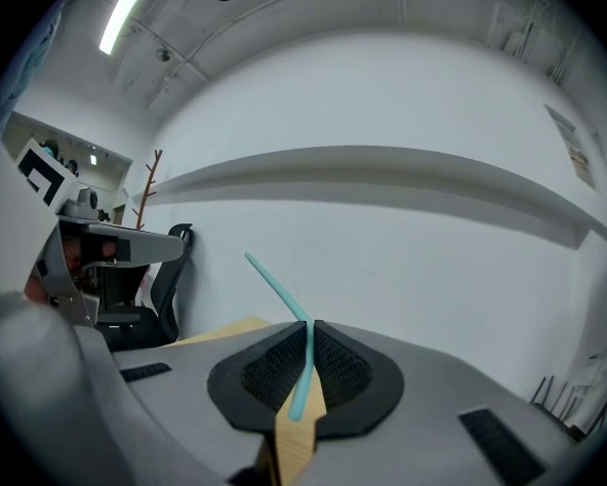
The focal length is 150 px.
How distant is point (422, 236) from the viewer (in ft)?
1.616

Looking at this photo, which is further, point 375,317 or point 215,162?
point 215,162

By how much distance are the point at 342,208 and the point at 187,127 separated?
5.756ft

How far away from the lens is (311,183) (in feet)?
2.291

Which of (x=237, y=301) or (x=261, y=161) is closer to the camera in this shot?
(x=261, y=161)

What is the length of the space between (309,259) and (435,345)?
0.621 metres

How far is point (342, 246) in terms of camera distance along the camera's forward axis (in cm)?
60.4

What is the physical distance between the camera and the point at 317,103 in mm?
564

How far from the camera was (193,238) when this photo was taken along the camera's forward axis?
3.290 ft

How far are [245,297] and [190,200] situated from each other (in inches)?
37.69

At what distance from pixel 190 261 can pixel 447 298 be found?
1.472 m

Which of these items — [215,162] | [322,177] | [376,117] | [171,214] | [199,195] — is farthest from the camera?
[171,214]

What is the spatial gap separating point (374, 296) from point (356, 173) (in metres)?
0.516

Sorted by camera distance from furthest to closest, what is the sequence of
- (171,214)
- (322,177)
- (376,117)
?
(171,214) > (322,177) > (376,117)

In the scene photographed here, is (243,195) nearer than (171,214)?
Yes

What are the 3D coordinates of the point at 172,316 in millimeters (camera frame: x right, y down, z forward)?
(-896, 492, 821)

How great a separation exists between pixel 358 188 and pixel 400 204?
0.607 feet

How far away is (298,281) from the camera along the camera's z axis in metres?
0.652

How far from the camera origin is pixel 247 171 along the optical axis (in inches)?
32.18

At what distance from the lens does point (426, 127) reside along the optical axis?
0.378 meters

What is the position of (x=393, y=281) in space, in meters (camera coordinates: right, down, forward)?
(0.332, 0.142, 0.514)

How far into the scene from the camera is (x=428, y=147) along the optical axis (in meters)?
0.371

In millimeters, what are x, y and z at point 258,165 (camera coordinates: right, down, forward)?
(-229, -395, 732)
